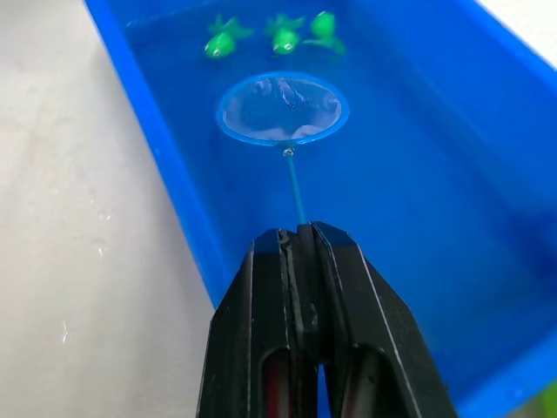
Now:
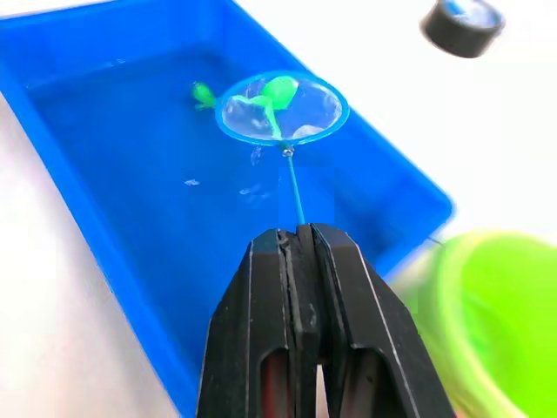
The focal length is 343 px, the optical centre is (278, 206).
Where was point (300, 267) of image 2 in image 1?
on the gripper
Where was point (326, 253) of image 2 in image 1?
on the gripper
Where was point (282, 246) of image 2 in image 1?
on the gripper
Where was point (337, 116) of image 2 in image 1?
moved
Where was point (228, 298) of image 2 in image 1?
on the gripper
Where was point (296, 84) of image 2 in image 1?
moved
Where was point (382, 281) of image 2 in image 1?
on the gripper
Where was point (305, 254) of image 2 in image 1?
on the gripper
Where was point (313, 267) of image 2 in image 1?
on the gripper
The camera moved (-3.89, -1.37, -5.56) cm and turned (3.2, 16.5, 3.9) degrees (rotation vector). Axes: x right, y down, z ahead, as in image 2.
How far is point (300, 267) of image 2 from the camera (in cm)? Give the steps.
Match in image 1: it moves with the camera, so can't triangulate
Depth by eye ≈ 7.1 cm
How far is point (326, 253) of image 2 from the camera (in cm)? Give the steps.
Match in image 1: it moves with the camera, so can't triangulate
Depth by eye ≈ 7.2 cm
